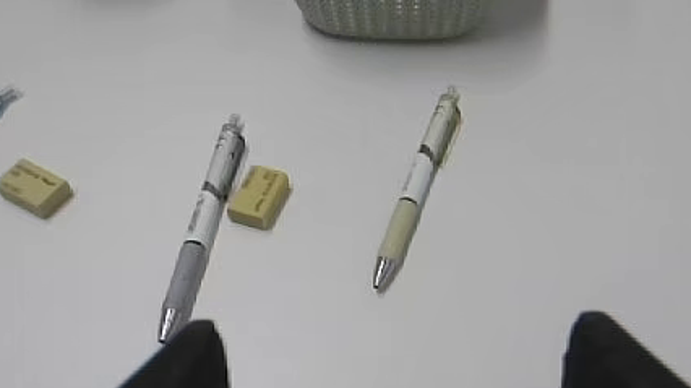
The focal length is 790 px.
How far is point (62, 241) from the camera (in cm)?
40.9
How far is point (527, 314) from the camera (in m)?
0.38
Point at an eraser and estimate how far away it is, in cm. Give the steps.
Position in the image: (26, 185)
Edges: (6, 173), (63, 204)
Size in pixels = √((63 - 6)² + (204 - 173)²) = 65 px
Real size ≈ 3.4 cm
Depth = focal length × real size / size in pixels = 790 × 3.4 / 65 = 41.3 cm
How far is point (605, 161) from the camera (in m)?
0.44
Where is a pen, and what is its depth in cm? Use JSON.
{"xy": [445, 120], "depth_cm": 44.9}
